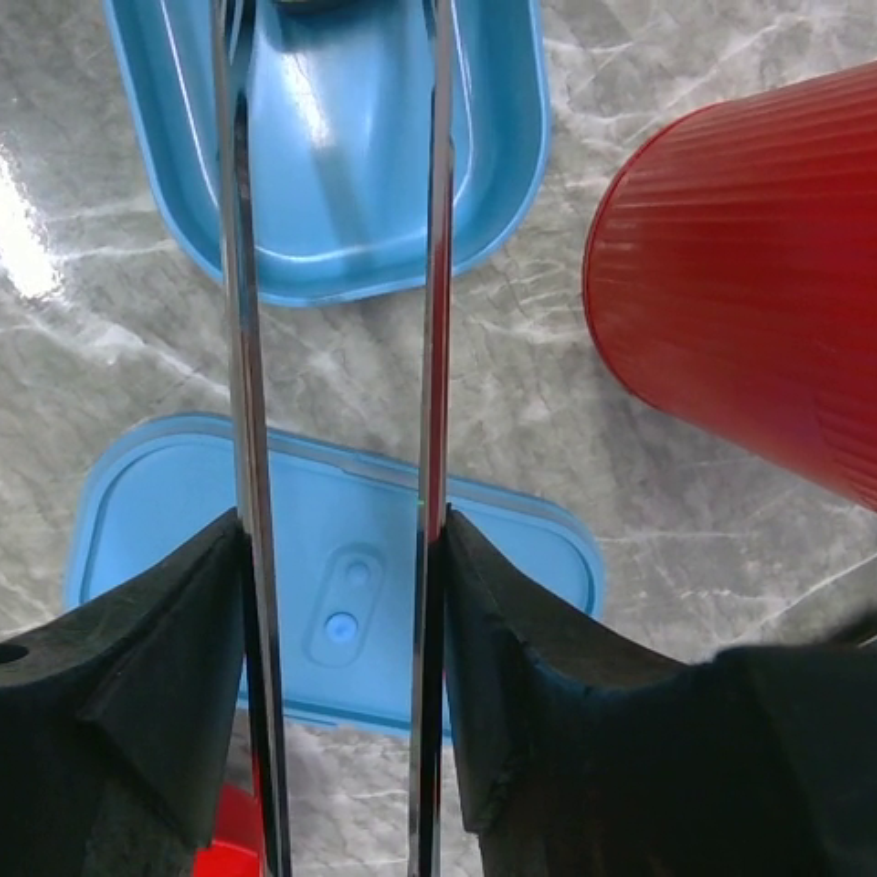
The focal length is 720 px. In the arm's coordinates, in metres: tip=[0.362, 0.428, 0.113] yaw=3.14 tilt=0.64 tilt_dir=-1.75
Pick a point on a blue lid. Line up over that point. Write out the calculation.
Blue lid: pixel (344, 503)
Spot straight below the gripper: (319, 419)
Error right in the image ≈ 0.008 m
Error up in the image ≈ -0.028 m
Image right, in the arm's axes = (cos(yaw), sin(yaw)) = (cos(3.14), sin(3.14)) = (-1.000, 0.002)
Image up, in the arm's axes = (-sin(yaw), cos(yaw)) = (-0.002, -1.000)
Move = error right · image right + error up · image up = 0.008 · (-1.000, 0.002) + (-0.028) · (-0.002, -1.000) = (-0.008, 0.028) m
Goal = tip + move = (0.362, 0.428) + (-0.008, 0.028) = (0.354, 0.456) m
Length of the move = √((-0.008)² + 0.028²) = 0.029 m
Lined up already (within 0.02 m)? 0.029 ≥ 0.02, so no
